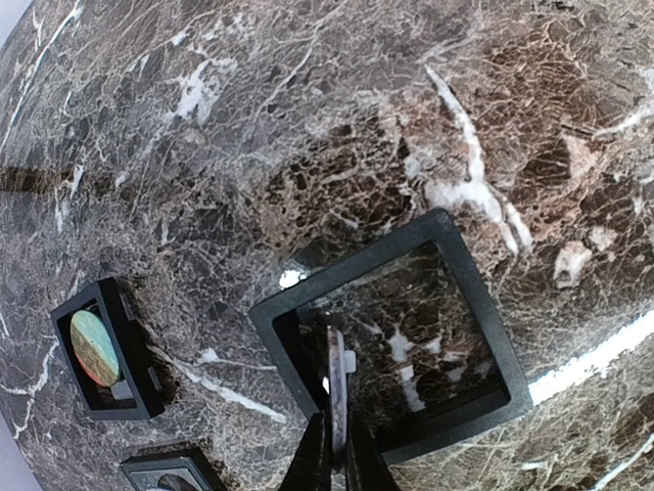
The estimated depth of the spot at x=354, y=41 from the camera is 11.4 centimetres.
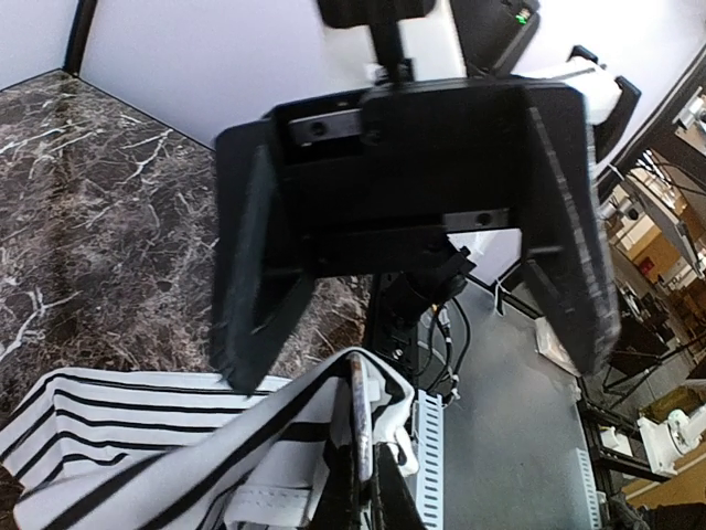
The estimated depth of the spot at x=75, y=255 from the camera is 32.8 centimetres.
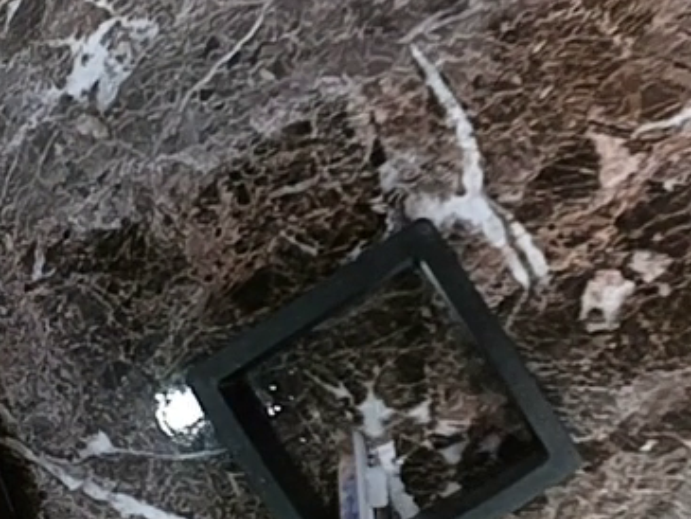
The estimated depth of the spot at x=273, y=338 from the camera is 14.8 centimetres.
